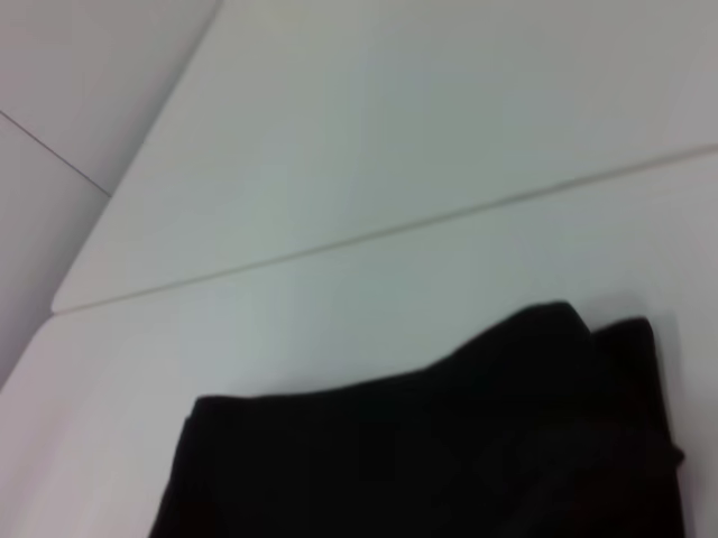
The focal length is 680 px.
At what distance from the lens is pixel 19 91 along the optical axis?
0.79 meters

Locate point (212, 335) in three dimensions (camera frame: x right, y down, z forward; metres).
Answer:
(-0.108, 0.046, 0.482)

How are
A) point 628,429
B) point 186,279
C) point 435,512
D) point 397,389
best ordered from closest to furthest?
point 628,429
point 435,512
point 397,389
point 186,279

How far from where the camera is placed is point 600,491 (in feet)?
0.75

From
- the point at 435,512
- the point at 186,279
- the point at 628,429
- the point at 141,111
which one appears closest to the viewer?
the point at 628,429

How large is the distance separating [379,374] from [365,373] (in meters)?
0.01

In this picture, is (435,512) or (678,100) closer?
(435,512)

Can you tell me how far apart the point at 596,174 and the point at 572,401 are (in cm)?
12.8

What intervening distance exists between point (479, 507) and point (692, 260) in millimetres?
131

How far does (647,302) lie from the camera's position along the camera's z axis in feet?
0.91

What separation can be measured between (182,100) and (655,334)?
73.2 cm

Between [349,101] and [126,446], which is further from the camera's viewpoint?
[349,101]

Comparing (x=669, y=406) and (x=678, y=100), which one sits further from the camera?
(x=678, y=100)

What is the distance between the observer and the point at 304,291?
0.44 metres

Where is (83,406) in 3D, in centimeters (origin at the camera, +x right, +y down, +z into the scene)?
(-22.5, 10.8, 54.8)

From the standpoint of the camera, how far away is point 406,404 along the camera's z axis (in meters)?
0.32

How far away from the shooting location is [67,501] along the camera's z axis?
477 millimetres

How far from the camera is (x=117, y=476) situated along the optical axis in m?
0.45

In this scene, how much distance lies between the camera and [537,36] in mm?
442

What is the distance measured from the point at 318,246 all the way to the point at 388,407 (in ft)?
0.54

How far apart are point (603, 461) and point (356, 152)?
0.32 m

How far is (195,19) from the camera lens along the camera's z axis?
970mm

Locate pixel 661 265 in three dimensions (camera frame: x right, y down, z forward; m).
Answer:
(0.123, -0.002, 0.285)
